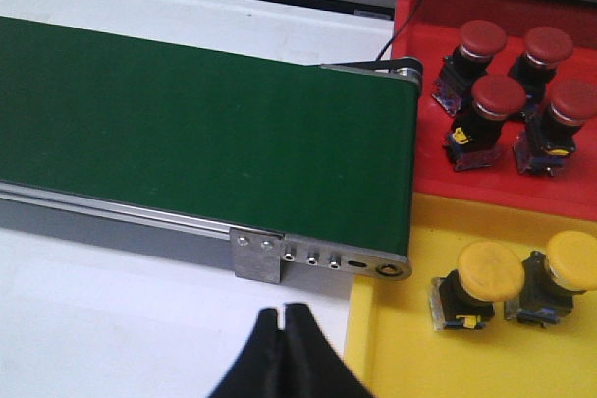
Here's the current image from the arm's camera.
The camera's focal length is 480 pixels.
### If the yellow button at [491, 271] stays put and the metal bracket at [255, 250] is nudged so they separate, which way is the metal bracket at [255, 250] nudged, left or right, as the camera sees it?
left

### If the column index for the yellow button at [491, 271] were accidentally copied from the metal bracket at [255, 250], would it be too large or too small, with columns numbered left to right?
too small

